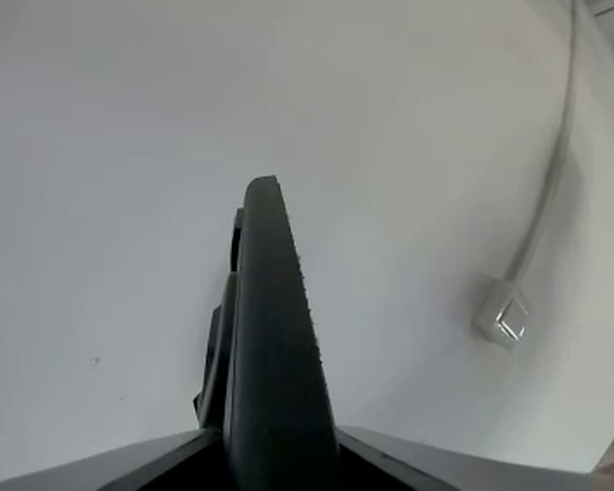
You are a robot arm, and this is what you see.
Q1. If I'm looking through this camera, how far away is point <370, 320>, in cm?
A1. 34.5 cm.

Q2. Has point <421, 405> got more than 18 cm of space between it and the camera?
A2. Yes.

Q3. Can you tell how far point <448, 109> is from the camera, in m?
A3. 0.365 m.

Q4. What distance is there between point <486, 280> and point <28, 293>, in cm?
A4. 68.6 cm.

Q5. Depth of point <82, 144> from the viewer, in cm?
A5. 25.0 cm.

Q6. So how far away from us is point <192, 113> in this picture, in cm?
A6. 28.4 cm.

